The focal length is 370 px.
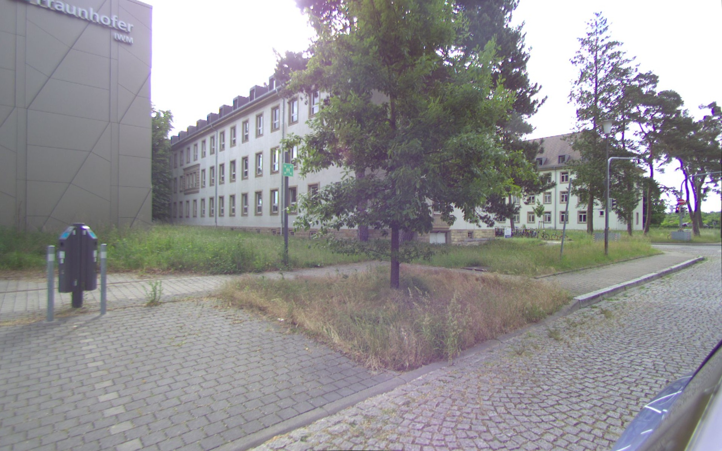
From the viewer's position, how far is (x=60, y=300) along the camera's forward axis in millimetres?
6574

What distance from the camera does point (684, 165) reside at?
3773 centimetres

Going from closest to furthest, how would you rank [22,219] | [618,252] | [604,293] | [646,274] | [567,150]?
[604,293] → [646,274] → [22,219] → [618,252] → [567,150]

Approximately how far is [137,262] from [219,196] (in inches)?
1280

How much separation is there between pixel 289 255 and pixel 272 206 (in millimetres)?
21071

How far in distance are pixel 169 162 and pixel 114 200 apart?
36.5 meters

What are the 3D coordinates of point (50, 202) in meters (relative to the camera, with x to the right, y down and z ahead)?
(-11.10, -0.64, 13.57)

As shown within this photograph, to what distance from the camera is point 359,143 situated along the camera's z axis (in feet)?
23.4

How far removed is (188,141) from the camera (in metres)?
49.0

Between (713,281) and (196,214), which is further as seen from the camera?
(196,214)

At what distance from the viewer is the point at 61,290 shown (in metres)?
6.11

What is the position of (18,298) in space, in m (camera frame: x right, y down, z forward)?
(-6.09, 1.35, 6.72)

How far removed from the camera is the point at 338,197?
6.71 m

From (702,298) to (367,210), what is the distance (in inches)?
282

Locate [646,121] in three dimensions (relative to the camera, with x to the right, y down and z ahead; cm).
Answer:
(3159, -1041, 4056)

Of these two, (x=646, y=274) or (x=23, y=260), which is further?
(x=646, y=274)

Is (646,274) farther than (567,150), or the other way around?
(567,150)

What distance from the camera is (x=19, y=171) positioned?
12977 millimetres

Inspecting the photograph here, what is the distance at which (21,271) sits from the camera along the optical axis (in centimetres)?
913

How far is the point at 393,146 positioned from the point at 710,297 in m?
7.37

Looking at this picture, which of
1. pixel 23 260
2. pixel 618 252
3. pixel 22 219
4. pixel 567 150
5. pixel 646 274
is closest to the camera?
pixel 23 260

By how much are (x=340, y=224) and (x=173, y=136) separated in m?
57.7

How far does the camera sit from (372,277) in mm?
9009
